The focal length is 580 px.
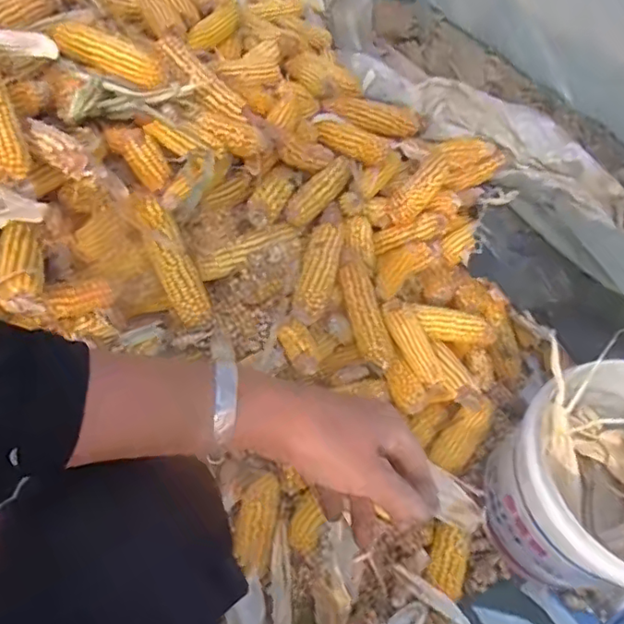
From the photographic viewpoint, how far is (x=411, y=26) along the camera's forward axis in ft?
5.047

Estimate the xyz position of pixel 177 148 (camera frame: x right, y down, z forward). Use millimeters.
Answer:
(-179, -219, 773)

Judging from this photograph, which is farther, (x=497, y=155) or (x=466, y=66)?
(x=466, y=66)

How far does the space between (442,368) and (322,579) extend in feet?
1.117

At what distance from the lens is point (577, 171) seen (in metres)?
1.094

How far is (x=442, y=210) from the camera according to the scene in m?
0.996

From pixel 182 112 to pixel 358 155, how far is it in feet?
0.959

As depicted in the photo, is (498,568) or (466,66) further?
(466,66)

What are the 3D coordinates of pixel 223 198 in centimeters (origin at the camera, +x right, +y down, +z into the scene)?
(-13.2, -16.9, 86.4)

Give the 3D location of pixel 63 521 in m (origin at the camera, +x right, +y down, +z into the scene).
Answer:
(-0.164, 0.138, 0.383)

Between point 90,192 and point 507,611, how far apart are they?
0.800m

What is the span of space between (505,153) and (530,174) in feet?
0.202

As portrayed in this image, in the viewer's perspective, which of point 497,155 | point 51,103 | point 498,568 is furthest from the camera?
point 497,155

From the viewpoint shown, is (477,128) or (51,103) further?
(477,128)

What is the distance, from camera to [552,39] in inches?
56.42

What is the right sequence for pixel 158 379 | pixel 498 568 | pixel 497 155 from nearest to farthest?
1. pixel 158 379
2. pixel 498 568
3. pixel 497 155

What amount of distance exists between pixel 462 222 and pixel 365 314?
290mm

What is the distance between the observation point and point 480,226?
39.69 inches

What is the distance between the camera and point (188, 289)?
76.6 cm

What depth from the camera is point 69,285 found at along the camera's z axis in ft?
2.375

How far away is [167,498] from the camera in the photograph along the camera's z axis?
1.351 feet

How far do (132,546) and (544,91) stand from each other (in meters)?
1.395

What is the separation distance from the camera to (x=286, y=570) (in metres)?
0.725
